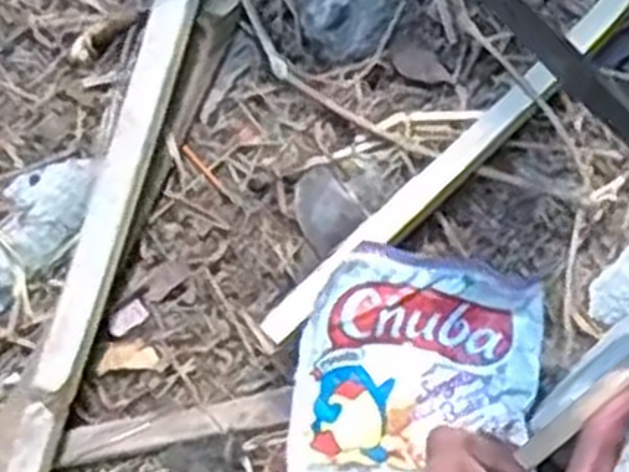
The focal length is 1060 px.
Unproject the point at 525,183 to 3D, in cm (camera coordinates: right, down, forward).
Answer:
(11.3, -2.8, 56.7)

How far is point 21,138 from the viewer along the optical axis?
588 mm

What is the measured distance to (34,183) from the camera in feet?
1.901

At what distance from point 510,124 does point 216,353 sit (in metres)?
0.196

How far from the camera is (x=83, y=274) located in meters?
0.541

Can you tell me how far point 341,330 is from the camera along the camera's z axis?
524 mm

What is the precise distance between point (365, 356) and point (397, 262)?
50mm

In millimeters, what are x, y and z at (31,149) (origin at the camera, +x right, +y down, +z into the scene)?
(-152, -46, 586)

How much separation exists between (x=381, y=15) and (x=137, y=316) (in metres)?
0.209

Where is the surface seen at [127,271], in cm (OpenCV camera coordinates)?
(-9.8, 1.9, 56.5)

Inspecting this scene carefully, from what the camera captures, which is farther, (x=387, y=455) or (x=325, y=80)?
(x=325, y=80)

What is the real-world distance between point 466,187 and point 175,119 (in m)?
0.160

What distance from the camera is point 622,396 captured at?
17.99 inches

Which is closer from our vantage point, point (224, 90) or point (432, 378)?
point (432, 378)

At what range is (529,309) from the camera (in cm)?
53.5

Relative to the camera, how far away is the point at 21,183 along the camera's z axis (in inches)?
22.84

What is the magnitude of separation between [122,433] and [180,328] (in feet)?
0.199

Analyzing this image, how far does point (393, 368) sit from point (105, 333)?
15.1 cm

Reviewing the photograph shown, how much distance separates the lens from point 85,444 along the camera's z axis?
53.6cm

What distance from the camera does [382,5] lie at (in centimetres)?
58.5

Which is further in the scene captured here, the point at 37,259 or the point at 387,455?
the point at 37,259
